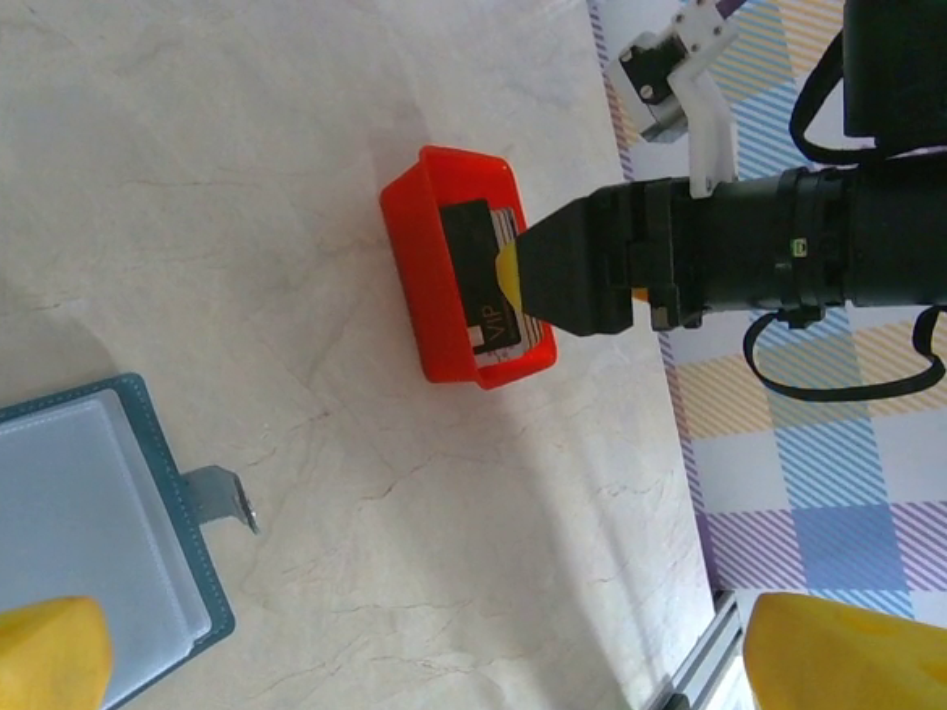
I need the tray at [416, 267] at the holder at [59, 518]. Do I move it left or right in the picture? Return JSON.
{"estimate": "left"}
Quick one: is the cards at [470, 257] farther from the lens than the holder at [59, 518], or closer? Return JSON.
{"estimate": "farther"}
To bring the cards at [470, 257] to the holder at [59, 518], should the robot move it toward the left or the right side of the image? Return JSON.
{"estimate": "left"}
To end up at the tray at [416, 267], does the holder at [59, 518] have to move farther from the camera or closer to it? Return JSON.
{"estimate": "farther"}
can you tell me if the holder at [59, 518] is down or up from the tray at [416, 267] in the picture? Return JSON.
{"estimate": "down"}
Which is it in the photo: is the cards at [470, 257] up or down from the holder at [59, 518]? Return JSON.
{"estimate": "up"}
